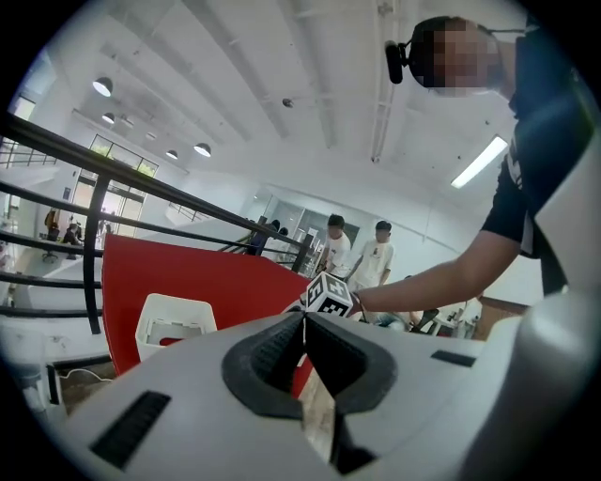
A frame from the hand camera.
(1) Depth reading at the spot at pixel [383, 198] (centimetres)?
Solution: around 282 cm
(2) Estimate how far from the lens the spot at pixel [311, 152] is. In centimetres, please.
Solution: around 352 cm
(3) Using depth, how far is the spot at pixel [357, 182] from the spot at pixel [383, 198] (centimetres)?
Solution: around 70 cm
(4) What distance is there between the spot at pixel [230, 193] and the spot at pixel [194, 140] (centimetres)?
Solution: around 334 cm
